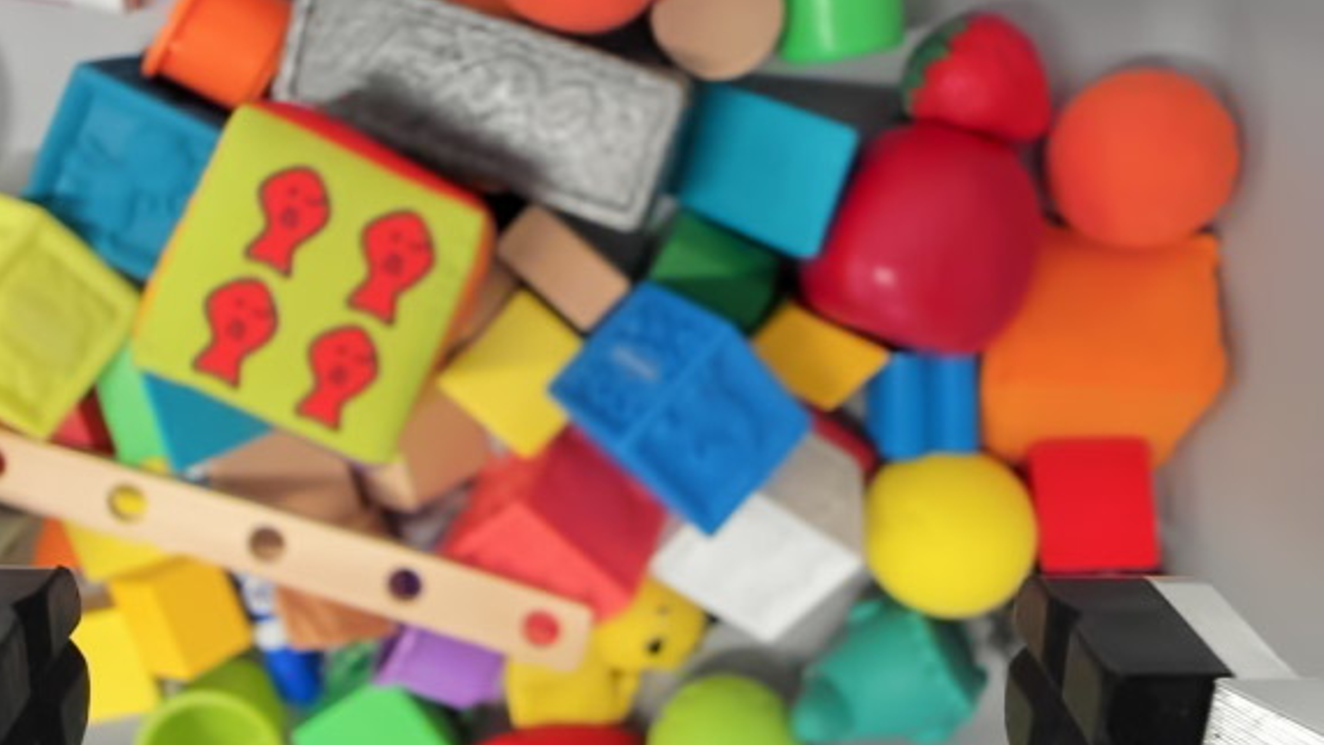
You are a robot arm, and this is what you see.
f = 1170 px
which way does the yellow ball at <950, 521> need to move to get to the blue cube at <667, 385>? left or right?
A. right B. left
Answer:
B. left
Please say whether the yellow ball is narrow enough for gripper fingers that open to 8 cm.
A. No B. Yes
Answer:
B. Yes
Quick one: the blue cube at <667, 385> narrower than 10 cm?
A. Yes B. No
Answer:
A. Yes
Taking the blue cube at <667, 385> as the starting point, is the yellow ball up or down in the frame?
A. up B. down
Answer:
B. down
